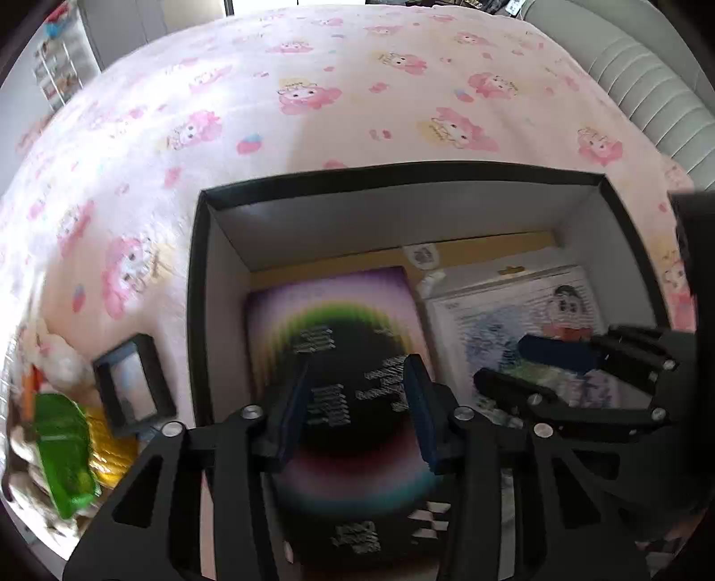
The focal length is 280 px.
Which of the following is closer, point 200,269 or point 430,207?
point 200,269

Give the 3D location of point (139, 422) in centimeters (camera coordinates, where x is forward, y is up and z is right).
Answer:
(13.8, -9.4, -15.8)

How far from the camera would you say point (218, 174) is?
22.1 cm

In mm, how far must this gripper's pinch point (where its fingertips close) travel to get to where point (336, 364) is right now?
20

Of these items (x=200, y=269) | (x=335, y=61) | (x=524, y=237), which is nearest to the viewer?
(x=200, y=269)

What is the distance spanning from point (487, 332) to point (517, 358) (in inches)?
1.14

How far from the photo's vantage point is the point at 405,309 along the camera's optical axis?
0.529ft

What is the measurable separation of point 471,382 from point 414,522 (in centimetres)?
9.3

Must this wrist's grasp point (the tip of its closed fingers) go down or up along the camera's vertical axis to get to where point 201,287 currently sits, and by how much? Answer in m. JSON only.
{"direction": "up", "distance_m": 0.037}

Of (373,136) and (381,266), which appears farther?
(373,136)

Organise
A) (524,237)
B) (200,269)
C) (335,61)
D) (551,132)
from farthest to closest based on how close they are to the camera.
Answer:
(335,61) → (551,132) → (524,237) → (200,269)

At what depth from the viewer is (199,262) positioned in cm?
10.3

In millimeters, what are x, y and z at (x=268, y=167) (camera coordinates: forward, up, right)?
(226, 116, -80)

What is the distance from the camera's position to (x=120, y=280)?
17.9cm

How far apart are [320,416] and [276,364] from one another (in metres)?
0.038

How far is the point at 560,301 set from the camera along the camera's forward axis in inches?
6.72

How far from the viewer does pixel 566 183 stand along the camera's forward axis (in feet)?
0.468

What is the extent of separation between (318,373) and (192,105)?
388 millimetres

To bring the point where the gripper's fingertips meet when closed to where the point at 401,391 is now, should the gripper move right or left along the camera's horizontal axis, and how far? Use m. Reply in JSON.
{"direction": "right", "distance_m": 0.025}

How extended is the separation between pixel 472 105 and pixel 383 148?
176 millimetres

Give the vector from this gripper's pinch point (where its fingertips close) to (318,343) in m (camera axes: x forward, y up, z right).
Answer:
(0.021, 0.007, -0.020)

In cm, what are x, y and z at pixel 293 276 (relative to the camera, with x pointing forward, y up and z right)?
(18.3, 1.1, -4.2)

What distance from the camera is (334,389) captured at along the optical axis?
14.2cm

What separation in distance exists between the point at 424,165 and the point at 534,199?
98 mm

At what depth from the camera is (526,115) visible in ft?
0.862

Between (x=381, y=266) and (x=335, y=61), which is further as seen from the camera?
(x=335, y=61)

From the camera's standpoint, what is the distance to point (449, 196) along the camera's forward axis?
14.4 cm
